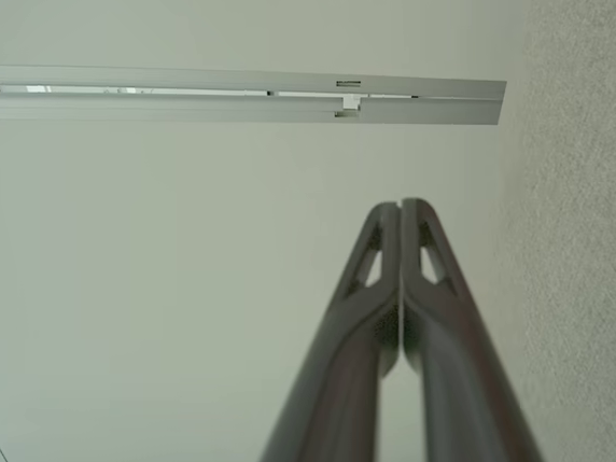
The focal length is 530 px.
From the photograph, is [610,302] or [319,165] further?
[319,165]

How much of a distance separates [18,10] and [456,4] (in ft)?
1.936

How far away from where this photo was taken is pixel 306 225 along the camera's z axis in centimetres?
92.8

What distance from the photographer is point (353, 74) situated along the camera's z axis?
755mm

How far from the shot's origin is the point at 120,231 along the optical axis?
0.960 metres

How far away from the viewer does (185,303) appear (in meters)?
1.058

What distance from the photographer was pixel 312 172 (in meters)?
0.863

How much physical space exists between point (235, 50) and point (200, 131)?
5.74 inches

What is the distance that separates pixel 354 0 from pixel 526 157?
0.443 m

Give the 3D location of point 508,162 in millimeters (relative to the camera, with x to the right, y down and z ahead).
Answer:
(153, -52, 387)

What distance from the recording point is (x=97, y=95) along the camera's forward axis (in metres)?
0.806

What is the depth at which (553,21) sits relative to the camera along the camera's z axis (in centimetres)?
29.6

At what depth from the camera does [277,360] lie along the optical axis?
1.145 m

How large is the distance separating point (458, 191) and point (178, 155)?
0.455 meters

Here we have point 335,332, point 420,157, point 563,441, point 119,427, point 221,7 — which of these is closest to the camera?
point 335,332

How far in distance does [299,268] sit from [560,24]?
0.745 metres

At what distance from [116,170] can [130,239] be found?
5.51 inches

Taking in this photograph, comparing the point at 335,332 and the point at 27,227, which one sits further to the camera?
the point at 27,227

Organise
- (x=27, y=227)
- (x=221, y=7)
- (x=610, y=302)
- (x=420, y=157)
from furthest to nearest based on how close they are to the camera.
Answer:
(x=27, y=227) > (x=420, y=157) > (x=221, y=7) > (x=610, y=302)

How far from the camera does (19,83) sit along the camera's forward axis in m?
0.799

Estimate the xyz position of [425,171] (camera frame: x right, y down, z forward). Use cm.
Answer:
(19.3, -9.6, 84.9)

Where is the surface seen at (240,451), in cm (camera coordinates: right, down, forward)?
(-15.2, 51.9, 135.0)

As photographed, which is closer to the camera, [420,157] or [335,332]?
[335,332]
